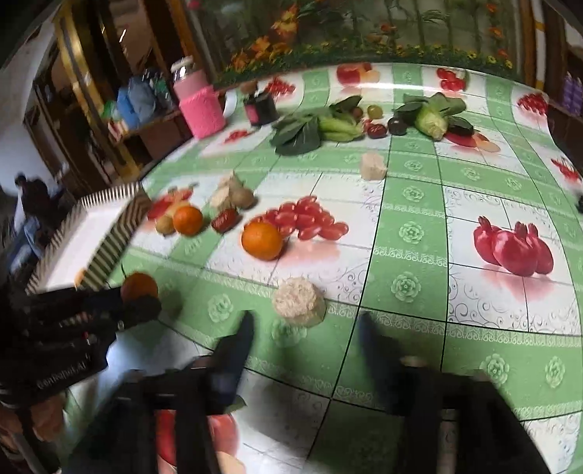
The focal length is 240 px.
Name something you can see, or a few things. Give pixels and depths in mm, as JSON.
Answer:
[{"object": "orange", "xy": [139, 284], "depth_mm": 146}, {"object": "box", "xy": [116, 235], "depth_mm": 248}]

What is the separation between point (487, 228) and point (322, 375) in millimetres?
175

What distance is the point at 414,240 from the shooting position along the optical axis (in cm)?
16.5

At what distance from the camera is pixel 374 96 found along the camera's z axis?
39.4cm

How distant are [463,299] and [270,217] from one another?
0.174 m

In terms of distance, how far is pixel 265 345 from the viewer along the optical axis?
5.52 inches

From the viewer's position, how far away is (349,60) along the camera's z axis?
926mm

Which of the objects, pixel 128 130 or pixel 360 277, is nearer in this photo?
pixel 360 277

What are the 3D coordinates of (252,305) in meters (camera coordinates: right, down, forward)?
(-0.028, 0.048, 0.163)

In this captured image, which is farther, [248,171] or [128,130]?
[128,130]

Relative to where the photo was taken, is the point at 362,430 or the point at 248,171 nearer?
the point at 362,430

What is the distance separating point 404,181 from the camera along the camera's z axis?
213mm

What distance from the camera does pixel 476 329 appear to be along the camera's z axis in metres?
0.107

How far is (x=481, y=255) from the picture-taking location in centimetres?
13.9

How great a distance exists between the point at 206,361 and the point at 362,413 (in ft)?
0.286

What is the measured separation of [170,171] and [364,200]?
357 mm

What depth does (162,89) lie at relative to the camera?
1227 millimetres

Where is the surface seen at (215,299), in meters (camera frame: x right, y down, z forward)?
(-0.060, 0.047, 0.175)
